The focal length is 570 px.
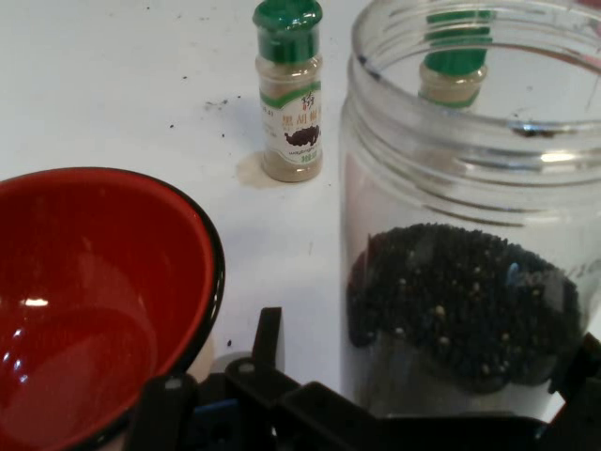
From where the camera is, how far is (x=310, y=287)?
293 mm

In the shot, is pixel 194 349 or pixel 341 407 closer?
pixel 341 407

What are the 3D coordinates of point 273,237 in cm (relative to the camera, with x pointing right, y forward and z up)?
(-1.5, 32.1, -0.6)

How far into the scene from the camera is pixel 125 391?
25.5cm

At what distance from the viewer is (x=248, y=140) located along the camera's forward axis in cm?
38.9

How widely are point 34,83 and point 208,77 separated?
0.464ft

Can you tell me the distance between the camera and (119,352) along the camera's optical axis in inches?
10.63

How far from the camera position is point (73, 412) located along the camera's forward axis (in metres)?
0.249

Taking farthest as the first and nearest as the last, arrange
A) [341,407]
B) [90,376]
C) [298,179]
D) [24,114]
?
[24,114], [298,179], [90,376], [341,407]

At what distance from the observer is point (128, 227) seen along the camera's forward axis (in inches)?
10.82

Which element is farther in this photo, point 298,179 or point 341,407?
point 298,179

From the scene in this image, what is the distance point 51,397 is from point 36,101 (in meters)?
0.270

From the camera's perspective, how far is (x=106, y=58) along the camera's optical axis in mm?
485

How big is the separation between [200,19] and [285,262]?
31.9 cm

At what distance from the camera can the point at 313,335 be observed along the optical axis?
0.272 m

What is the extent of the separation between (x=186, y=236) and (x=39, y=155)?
195 millimetres

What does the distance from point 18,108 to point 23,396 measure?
25.9 centimetres

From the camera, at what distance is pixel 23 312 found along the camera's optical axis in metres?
0.279

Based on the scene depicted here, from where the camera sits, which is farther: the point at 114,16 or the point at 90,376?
the point at 114,16

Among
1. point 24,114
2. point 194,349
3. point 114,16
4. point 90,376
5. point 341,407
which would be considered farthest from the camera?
point 114,16

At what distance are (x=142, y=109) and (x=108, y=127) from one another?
0.030 m

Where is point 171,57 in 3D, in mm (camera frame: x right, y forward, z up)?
(-108, 479, 141)

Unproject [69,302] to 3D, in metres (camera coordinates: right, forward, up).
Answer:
(-0.115, 0.286, -0.038)
